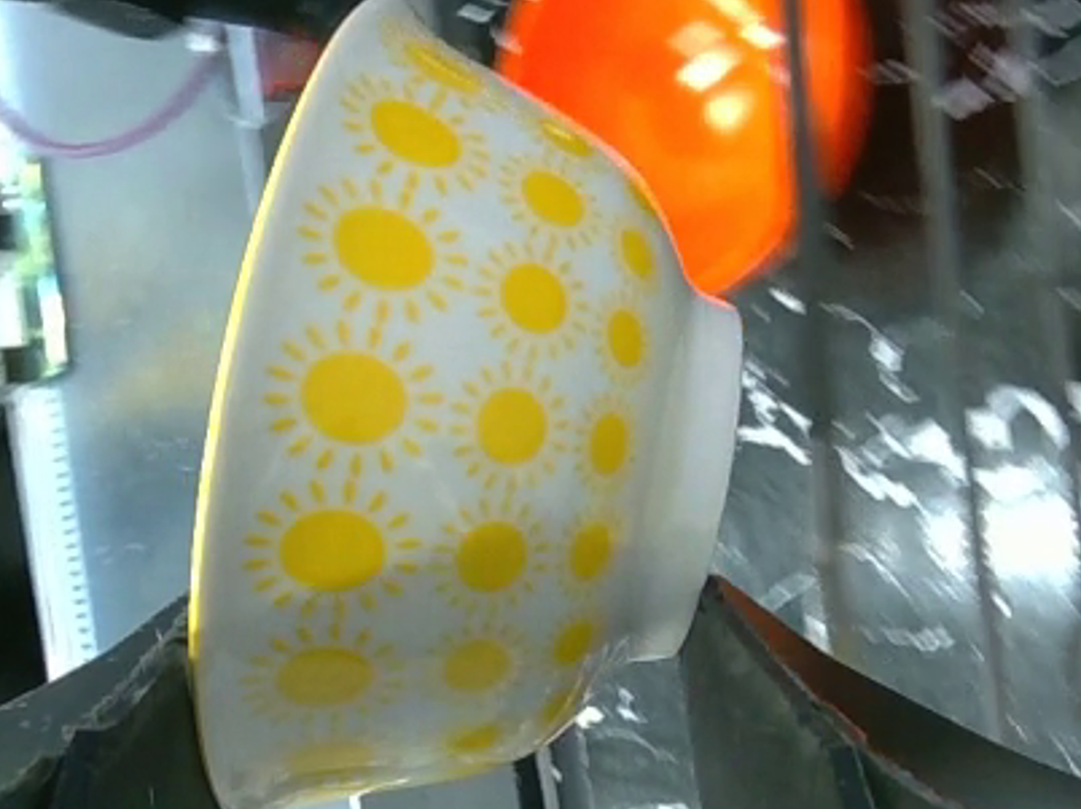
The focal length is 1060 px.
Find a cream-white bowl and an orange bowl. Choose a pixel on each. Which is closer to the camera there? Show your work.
Cream-white bowl: at (471, 434), depth ≈ 10.9 cm
Orange bowl: at (644, 30), depth ≈ 30.3 cm
Comparison: 10.9 < 30.3
Closer to the camera: cream-white bowl
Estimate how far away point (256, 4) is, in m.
0.44
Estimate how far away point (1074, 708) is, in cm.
26.5
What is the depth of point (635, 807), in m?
0.39
